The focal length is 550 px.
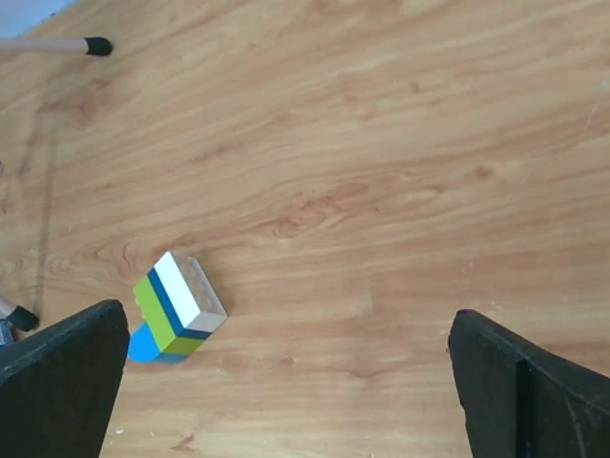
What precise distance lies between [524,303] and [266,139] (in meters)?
0.238

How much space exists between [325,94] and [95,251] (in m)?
0.271

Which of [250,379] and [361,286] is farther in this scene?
[250,379]

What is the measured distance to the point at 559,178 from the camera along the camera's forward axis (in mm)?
316

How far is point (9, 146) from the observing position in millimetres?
668

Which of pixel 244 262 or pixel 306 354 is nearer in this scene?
pixel 306 354

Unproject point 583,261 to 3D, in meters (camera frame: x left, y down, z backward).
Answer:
(-0.154, 0.018, -0.298)

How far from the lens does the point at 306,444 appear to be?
1.170 feet

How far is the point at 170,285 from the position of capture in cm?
41.6

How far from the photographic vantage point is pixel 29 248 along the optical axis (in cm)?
58.9

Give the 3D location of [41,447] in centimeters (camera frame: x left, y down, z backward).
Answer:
(5.0, 4.2, -10.2)

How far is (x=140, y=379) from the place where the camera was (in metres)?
0.452

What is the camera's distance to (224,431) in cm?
39.4

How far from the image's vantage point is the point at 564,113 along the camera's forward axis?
0.325 metres

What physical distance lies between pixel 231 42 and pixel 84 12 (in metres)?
0.262

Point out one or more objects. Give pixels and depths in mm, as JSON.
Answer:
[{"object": "toy blocks", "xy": [178, 305], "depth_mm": 407}]

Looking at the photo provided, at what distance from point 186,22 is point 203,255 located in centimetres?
24.4

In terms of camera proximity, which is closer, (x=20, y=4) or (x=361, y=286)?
(x=361, y=286)
